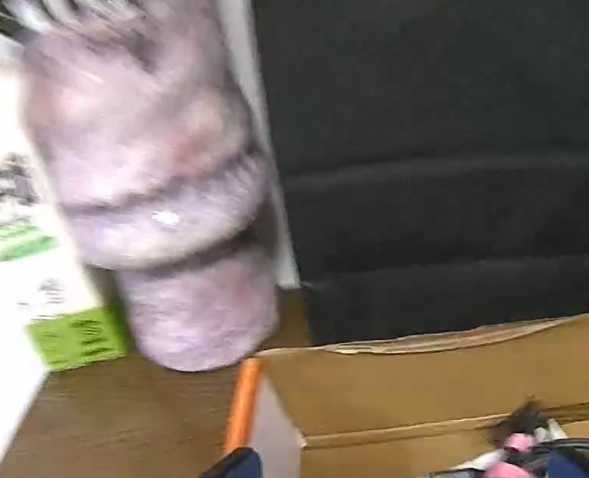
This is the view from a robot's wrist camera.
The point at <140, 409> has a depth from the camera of 36.6cm.
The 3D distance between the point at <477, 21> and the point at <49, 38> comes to 21.7cm.
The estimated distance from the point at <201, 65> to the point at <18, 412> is 54.0cm.
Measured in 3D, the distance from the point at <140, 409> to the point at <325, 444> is 13.8cm.
